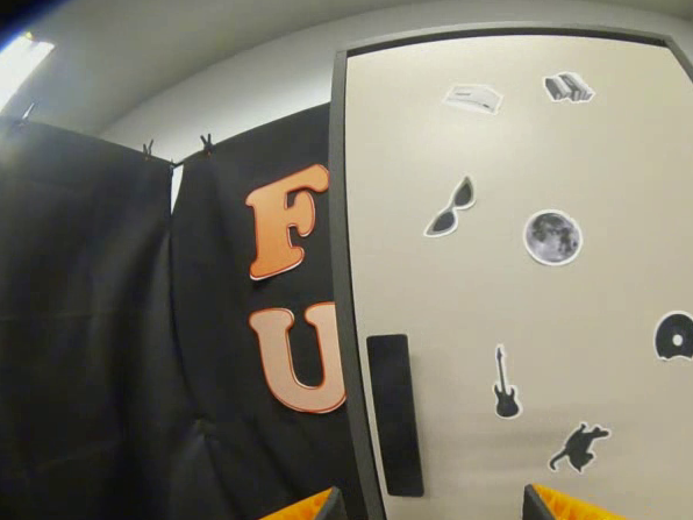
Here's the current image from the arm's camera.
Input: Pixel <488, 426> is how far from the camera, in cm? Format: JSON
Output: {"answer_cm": 26.4}
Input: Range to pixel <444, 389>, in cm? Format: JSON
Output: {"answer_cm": 28.5}
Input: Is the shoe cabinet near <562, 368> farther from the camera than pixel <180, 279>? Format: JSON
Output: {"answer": false}
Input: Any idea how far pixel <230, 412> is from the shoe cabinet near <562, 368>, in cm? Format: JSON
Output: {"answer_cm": 96.9}
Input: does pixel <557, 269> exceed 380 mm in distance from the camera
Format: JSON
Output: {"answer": false}
